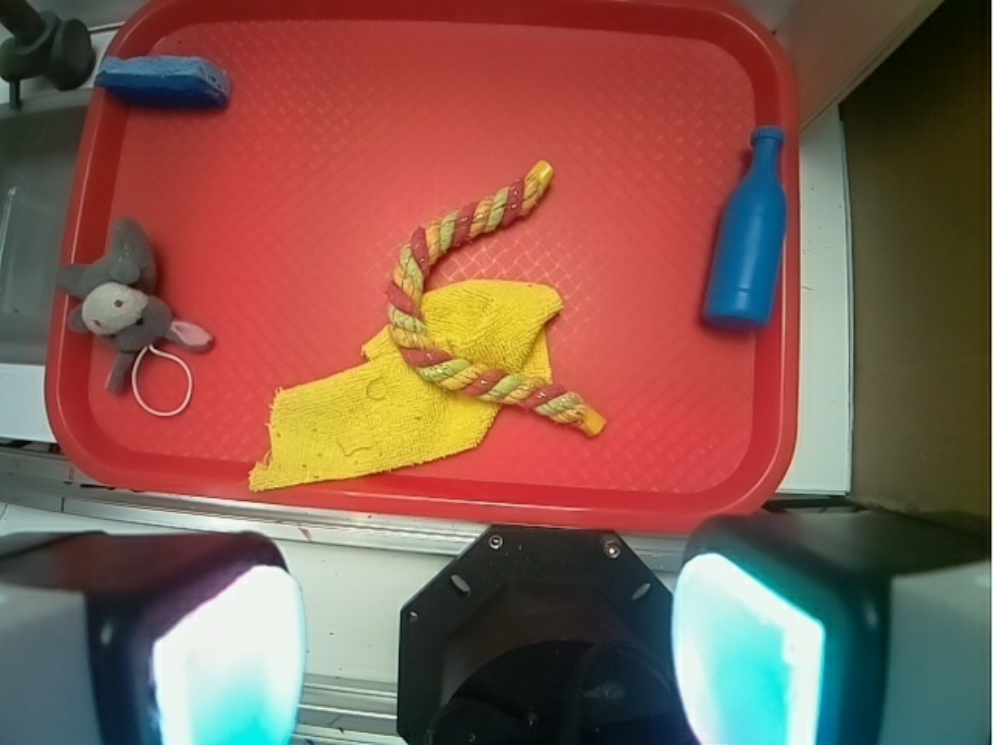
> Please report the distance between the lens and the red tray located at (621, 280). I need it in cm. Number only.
28.0
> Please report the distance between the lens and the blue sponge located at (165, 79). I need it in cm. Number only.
27.9
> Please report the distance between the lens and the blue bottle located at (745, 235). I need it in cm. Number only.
25.4
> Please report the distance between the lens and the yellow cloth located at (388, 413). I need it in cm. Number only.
26.9
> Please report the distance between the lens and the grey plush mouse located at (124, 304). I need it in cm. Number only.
25.3
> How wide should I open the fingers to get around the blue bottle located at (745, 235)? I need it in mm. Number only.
33
